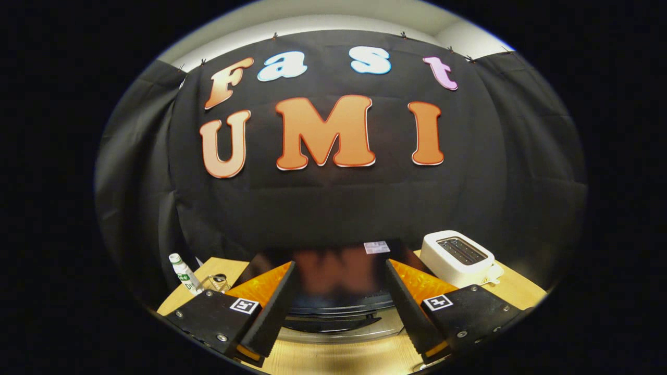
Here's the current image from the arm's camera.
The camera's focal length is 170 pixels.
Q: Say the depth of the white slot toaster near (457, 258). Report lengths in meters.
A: 0.27
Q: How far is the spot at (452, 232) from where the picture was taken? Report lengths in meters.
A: 0.38
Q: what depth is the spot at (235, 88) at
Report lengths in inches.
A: 20
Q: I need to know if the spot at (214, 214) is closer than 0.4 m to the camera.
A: no
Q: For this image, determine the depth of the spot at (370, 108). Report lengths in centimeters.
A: 55
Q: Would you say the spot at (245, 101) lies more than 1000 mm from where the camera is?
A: no
